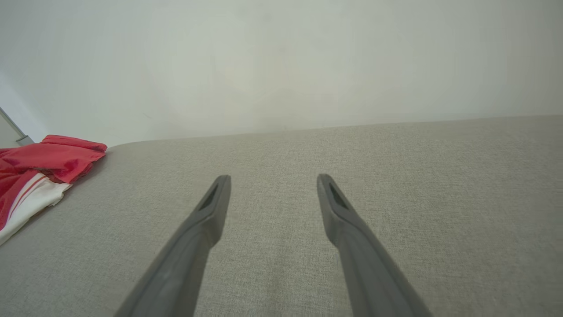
The spot at (250, 127) or the spot at (466, 27), farther from camera? Reply in plain English.
=> The spot at (250, 127) lies farther out.
camera to the spot at (310, 256) distance pls
Answer in centimeters. A rough figure will do. Reply in plain English.
=> It's roughly 18 centimetres from the lens.
What's the camera depth reading for the spot at (516, 186) (centimeters)? A rough figure will do. Reply in plain English.
=> Roughly 19 centimetres.
